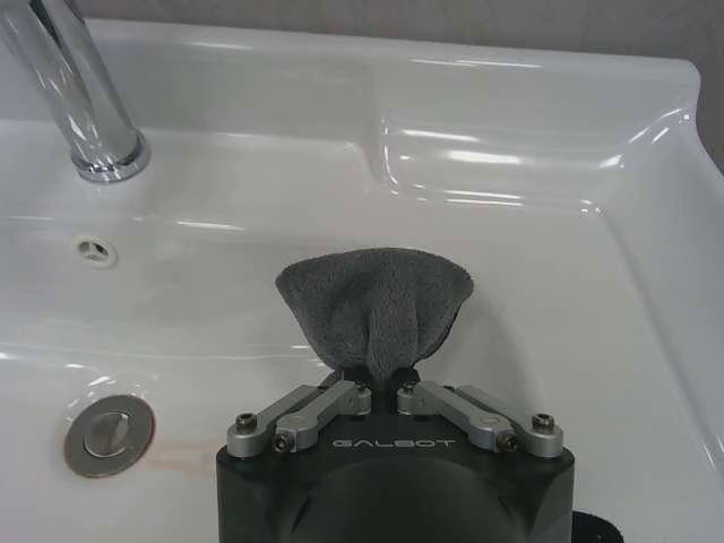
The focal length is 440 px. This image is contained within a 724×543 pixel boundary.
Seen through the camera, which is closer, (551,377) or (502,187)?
(551,377)

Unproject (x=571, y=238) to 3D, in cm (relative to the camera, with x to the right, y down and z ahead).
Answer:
(14.9, -2.5, 30.4)

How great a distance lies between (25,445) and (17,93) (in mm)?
252

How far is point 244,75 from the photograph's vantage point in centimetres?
29.8

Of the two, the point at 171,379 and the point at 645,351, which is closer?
the point at 645,351

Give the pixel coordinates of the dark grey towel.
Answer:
[376, 300]

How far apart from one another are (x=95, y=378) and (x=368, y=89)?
0.295m

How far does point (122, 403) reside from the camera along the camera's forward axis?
0.330m

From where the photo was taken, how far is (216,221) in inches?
11.41

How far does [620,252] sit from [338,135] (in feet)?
0.702

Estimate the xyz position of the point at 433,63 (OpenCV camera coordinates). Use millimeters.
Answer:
(51, -140, 292)

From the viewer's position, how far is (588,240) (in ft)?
0.996

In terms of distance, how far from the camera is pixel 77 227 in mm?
285

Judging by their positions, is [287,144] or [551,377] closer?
[551,377]

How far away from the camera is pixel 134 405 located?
330 mm

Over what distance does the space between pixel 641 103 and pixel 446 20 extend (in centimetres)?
14.6

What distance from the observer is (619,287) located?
284mm

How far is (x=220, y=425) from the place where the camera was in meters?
0.318
